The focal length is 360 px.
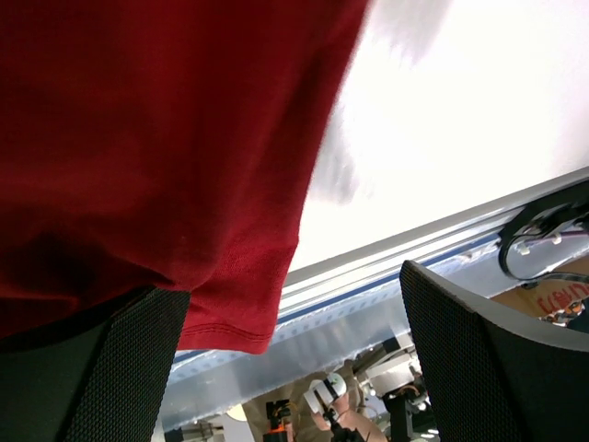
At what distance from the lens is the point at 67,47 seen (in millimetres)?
64

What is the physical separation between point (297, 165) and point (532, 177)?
0.610 feet

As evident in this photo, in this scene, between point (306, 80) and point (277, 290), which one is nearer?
point (306, 80)

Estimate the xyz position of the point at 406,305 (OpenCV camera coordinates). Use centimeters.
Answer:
(4.4, 3.2, 14.0)

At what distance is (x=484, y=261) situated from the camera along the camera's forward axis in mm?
362

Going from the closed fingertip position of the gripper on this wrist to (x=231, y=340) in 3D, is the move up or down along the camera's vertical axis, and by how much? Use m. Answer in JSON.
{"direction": "down", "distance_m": 0.035}

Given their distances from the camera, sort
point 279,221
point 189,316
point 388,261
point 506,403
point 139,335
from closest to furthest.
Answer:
point 506,403 → point 139,335 → point 279,221 → point 189,316 → point 388,261

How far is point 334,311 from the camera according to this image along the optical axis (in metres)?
0.307

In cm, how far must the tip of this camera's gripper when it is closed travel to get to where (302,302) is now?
11.5

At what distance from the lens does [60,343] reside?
68 millimetres

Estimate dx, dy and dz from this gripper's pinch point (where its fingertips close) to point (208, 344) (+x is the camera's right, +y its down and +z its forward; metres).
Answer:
(-0.037, 0.037, 0.013)

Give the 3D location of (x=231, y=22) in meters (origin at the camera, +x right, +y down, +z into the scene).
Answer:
(-0.012, -0.039, 0.069)

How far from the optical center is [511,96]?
0.130m

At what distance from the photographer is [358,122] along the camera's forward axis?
0.111 metres

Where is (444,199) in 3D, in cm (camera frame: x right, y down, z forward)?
(8.3, -1.3, 19.6)

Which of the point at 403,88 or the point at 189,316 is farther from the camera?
the point at 189,316

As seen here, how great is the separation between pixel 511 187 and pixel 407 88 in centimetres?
15.5

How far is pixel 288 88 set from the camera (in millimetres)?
87

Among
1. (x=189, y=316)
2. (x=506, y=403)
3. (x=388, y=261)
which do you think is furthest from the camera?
(x=388, y=261)

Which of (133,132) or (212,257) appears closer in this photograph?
(133,132)

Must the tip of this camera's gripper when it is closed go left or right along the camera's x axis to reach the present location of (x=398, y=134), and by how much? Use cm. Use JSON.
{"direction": "right", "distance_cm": 3.9}

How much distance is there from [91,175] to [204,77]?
3.8 centimetres

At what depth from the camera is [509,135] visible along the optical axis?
158 mm

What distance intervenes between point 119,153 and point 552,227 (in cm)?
32.7

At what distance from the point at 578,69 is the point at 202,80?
0.139 meters

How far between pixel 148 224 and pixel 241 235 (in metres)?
0.030

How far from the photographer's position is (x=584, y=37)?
0.379 ft
